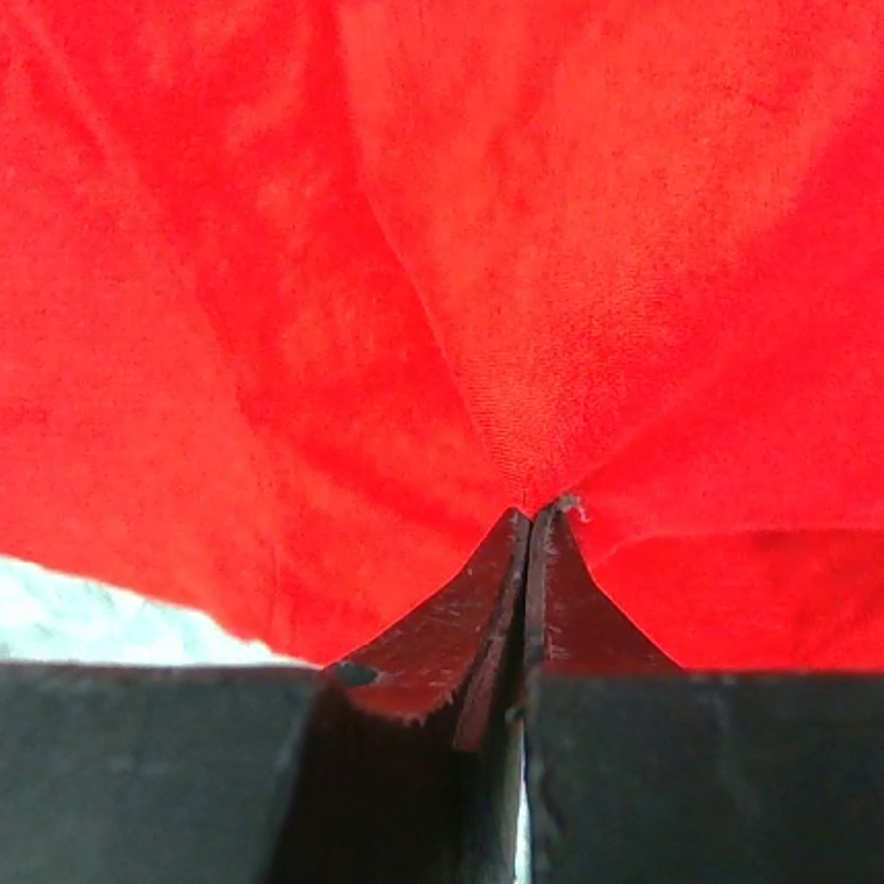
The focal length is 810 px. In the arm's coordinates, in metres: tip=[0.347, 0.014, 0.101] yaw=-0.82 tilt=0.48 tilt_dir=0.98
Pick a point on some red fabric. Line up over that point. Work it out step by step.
Red fabric: at (310, 250)
Spot straight below the gripper: (570, 412)
Gap right in the picture ≈ -0.078 m
Gap up in the picture ≈ 0.032 m
Picture right, in the arm's axes = (cos(yaw), sin(yaw)) = (cos(-0.82), sin(-0.82)) = (0.682, -0.731)
Picture up, in the arm's axes = (-sin(yaw), cos(yaw)) = (0.731, 0.682)
Move = gap right × picture right + gap up × picture up = -0.078 × (0.682, -0.731) + 0.032 × (0.731, 0.682) = (-0.030, 0.079) m
Goal = tip + move = (0.347, 0.014) + (-0.030, 0.079) = (0.317, 0.093) m
Length of the move = √((-0.030)² + 0.079²) = 0.085 m
Lined up before the move (within 0.02 m)? 0.085 ≥ 0.02, so no
